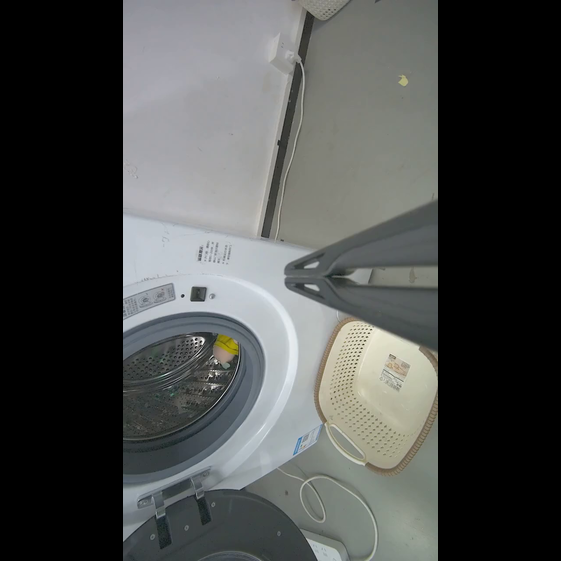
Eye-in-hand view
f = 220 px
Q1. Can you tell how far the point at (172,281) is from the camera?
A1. 11.7 inches

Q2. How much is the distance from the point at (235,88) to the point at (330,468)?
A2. 52.9 inches

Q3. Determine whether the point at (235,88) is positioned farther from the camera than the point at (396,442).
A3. yep

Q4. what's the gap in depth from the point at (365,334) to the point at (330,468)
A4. 4.5 inches

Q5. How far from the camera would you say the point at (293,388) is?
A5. 20.4 inches

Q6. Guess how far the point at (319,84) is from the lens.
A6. 30.8 inches

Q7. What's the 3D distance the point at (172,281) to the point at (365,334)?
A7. 19.7 inches

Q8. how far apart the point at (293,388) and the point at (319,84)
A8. 41.3 inches

